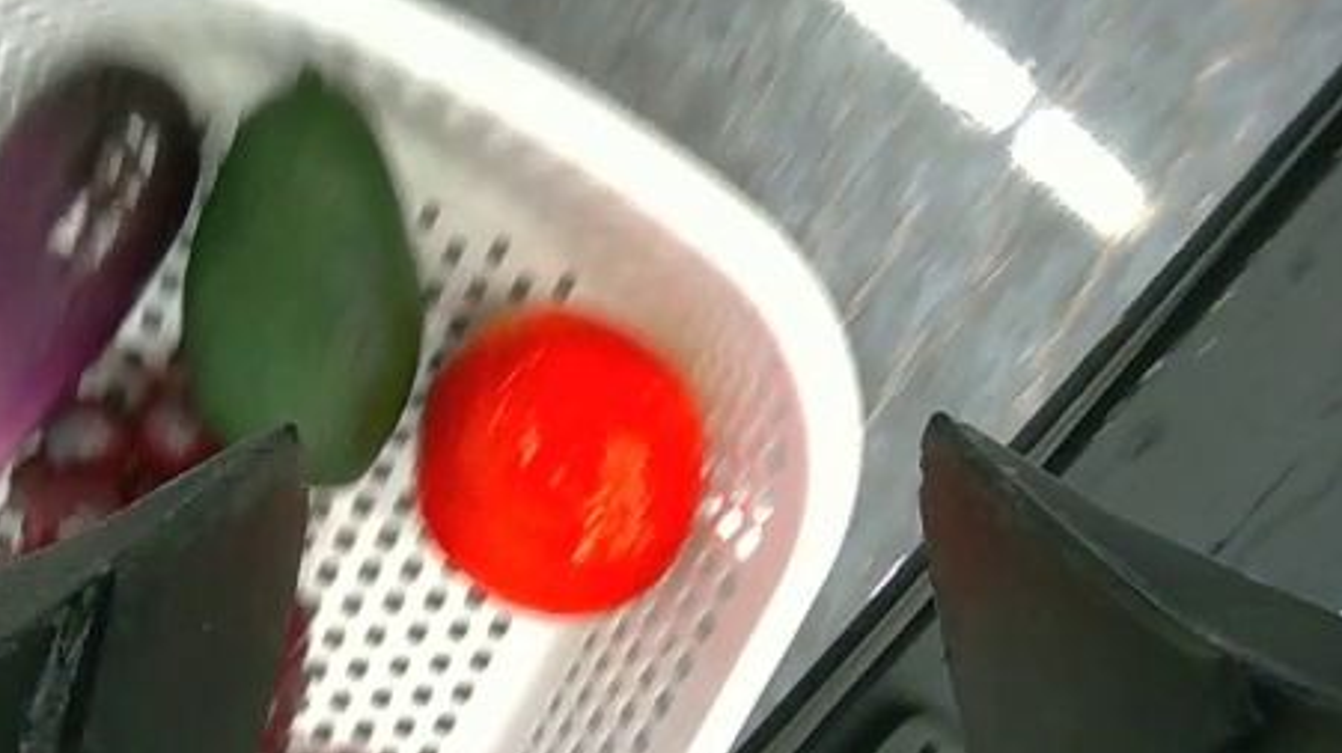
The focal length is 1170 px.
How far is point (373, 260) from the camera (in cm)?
27.3
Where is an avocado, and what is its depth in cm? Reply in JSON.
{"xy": [299, 278], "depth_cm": 26.6}
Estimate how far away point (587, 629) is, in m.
0.34
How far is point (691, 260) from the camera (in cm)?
26.0
